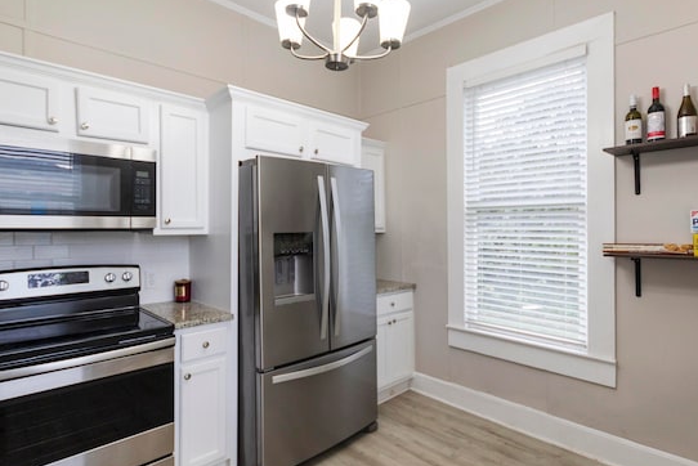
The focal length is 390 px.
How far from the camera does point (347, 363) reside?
2.48 meters

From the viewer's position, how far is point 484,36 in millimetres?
2901

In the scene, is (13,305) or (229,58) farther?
(229,58)

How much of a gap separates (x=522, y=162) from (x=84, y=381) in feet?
9.12

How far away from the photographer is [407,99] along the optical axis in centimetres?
344

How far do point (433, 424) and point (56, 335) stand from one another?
2.35m

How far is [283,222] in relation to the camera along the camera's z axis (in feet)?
7.29

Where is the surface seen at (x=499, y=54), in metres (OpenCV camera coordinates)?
(1.08, -1.28, 2.79)

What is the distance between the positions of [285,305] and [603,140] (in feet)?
6.93

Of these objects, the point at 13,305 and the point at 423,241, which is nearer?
the point at 13,305

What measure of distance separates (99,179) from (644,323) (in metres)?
3.04

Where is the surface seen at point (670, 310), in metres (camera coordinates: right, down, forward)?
(1.77, 0.43, 2.09)

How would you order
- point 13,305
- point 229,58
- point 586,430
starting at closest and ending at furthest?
point 13,305
point 586,430
point 229,58

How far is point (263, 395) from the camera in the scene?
2.11 meters

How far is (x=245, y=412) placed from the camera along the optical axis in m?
2.21

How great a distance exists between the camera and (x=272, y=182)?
217 cm

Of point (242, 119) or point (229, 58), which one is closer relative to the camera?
point (242, 119)

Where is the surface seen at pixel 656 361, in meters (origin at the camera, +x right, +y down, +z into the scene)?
(1.73, 0.72, 2.13)

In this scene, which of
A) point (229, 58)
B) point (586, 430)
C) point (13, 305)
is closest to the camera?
point (13, 305)

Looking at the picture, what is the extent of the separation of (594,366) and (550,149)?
54.7 inches

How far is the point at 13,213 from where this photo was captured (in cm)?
176

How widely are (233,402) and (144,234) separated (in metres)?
1.17

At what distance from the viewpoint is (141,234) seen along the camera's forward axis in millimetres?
2491
